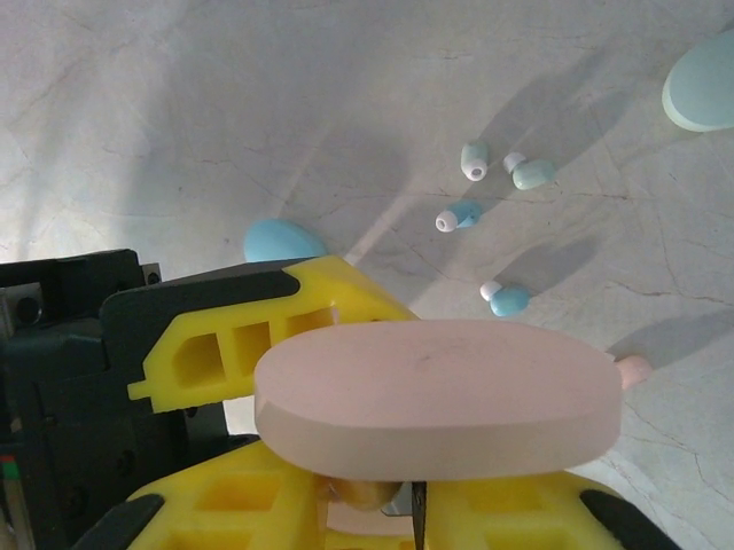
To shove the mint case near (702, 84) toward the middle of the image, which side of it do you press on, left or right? right
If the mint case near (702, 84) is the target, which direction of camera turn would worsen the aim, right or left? left
